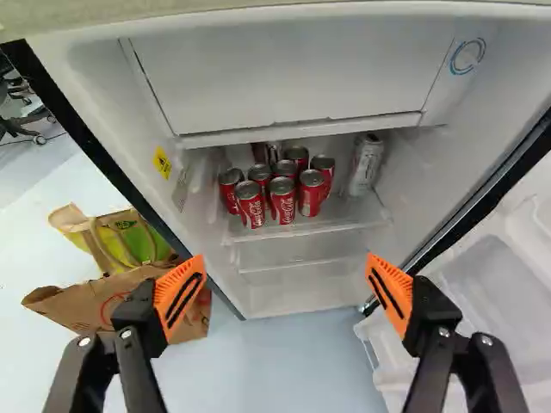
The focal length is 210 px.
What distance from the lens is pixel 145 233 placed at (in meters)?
0.730

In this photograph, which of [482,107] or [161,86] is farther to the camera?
[482,107]

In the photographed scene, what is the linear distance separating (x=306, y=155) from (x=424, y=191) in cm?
25.3

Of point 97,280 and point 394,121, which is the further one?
point 97,280

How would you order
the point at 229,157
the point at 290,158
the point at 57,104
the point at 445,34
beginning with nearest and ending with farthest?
the point at 57,104 → the point at 445,34 → the point at 290,158 → the point at 229,157

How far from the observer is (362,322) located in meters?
0.575

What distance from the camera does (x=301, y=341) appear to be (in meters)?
0.672

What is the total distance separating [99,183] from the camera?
3.959 feet

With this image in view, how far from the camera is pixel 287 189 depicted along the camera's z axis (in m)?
0.420

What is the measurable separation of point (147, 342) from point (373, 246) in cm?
57.6

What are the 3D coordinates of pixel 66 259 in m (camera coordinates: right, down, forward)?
(-0.971, 0.201, 0.893)

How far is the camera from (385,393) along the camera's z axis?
55.0 cm

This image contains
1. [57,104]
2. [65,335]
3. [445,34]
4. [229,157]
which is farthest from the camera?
[65,335]

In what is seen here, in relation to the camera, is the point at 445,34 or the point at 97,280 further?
the point at 97,280

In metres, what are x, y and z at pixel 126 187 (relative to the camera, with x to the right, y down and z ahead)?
(-0.171, -0.030, 0.222)

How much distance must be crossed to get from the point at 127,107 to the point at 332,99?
220 mm

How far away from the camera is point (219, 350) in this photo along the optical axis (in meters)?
0.663

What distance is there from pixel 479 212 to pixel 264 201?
0.367m

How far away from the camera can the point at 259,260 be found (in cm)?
57.7

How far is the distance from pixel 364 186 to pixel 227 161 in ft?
1.197

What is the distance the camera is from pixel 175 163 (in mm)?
280

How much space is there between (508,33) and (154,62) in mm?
361

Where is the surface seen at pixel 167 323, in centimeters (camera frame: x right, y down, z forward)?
(-7.2, 6.7, 12.5)
